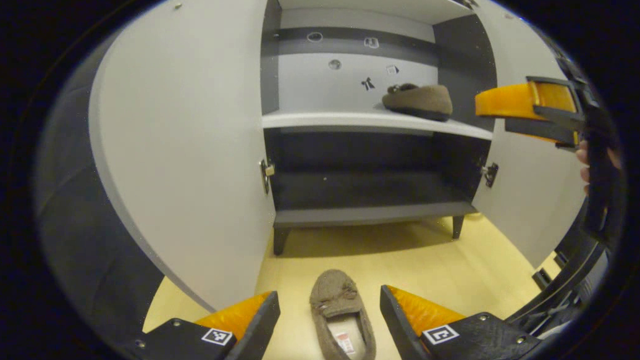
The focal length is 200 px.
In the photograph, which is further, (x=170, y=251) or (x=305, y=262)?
(x=305, y=262)

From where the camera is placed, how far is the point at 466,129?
0.314 meters

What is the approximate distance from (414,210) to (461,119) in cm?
33.0

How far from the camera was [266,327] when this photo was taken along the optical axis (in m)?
0.093

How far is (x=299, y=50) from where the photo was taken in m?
0.463

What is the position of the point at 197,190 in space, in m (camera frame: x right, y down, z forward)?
(-0.106, 0.008, 0.147)

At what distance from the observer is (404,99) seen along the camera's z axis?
379 mm

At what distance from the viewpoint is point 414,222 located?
529mm

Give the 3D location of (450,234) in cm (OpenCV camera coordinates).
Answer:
(38.0, 17.4, 46.0)

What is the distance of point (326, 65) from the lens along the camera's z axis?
19.29 inches

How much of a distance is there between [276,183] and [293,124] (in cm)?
25.2

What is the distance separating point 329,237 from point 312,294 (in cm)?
20.6

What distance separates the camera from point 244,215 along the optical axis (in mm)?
250

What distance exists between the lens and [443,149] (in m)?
0.526

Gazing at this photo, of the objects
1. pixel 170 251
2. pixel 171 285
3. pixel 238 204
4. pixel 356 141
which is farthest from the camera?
pixel 356 141

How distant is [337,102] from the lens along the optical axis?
1.799 ft

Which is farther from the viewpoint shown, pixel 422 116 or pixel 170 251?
pixel 422 116

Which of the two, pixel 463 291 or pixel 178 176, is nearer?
pixel 178 176

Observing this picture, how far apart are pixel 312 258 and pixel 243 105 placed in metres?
0.386

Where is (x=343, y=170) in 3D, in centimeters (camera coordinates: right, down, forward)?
(7.1, -3.2, 58.8)

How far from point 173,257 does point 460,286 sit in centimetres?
50.9

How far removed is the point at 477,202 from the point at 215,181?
1.739ft

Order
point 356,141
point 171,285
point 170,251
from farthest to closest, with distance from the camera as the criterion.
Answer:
point 356,141 → point 171,285 → point 170,251
